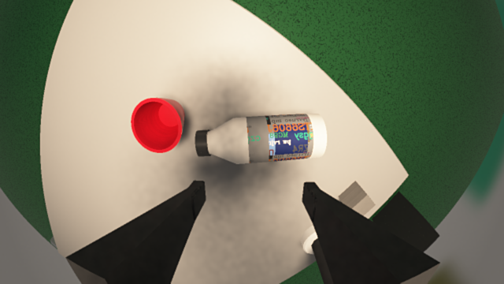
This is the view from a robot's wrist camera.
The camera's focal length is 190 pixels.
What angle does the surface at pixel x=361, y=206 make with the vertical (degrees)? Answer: 89°.
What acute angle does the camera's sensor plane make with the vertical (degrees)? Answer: 67°.
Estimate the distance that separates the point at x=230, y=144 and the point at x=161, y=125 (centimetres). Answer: 10cm.
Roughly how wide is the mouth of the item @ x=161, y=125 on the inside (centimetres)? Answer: 5cm.
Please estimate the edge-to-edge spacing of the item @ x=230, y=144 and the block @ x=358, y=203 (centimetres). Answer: 11cm.
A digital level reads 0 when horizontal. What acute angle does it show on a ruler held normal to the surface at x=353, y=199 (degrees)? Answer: 0°.
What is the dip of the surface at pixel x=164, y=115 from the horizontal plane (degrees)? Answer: 1°.
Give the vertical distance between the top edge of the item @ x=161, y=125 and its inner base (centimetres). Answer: 5cm.
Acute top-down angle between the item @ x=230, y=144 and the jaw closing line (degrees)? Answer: 3°.
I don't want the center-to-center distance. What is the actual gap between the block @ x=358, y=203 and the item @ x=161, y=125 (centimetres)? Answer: 26cm.
